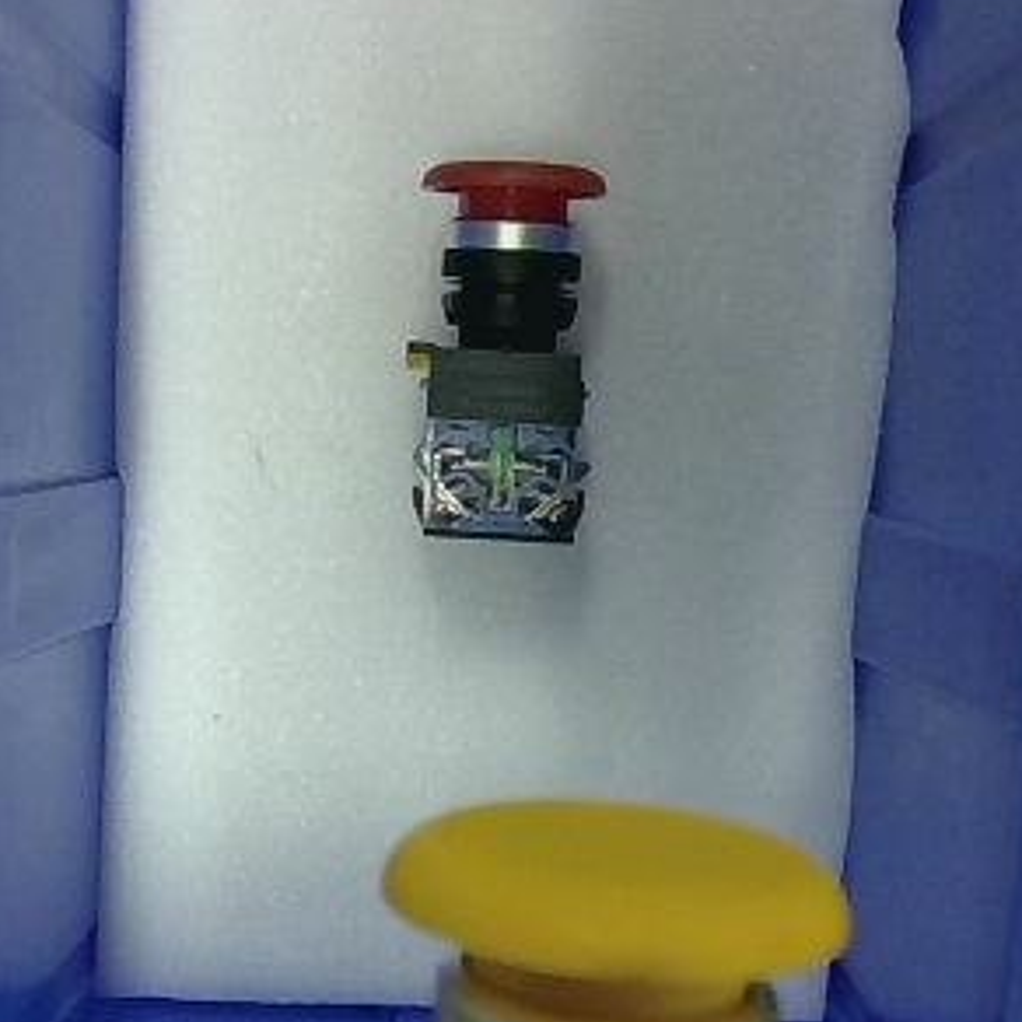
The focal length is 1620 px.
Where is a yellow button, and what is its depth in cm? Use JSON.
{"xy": [645, 894], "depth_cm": 14.4}
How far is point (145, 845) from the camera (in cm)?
37.9
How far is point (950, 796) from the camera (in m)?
0.30
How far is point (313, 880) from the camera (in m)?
0.38
